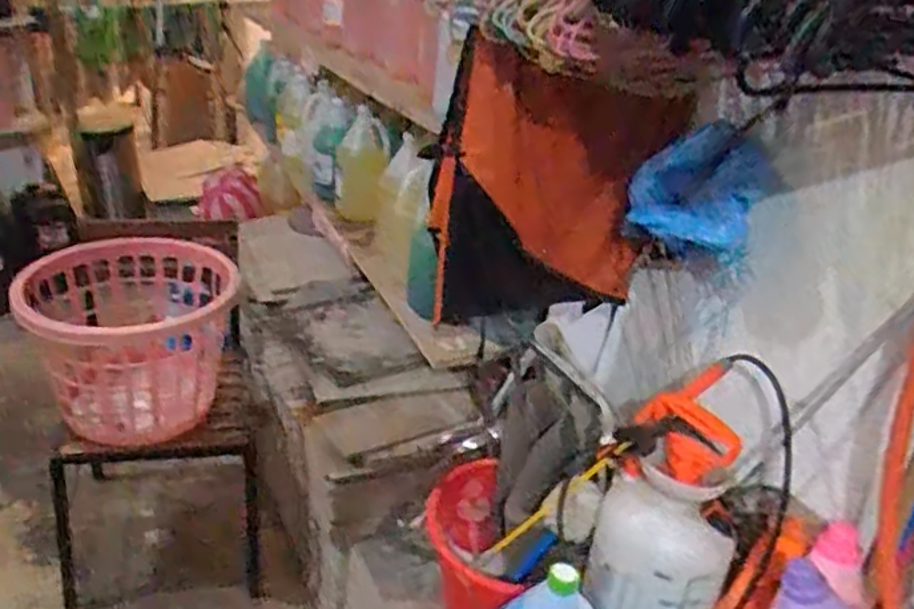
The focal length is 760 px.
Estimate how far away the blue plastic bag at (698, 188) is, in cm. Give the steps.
Edges: (628, 184), (772, 184)
True span ≈ 20.1 cm
Span in pixels = 772 - 628 = 144 px
Depth = focal length × true span / span in pixels = 760 × 20.1 / 144 = 106.1 cm
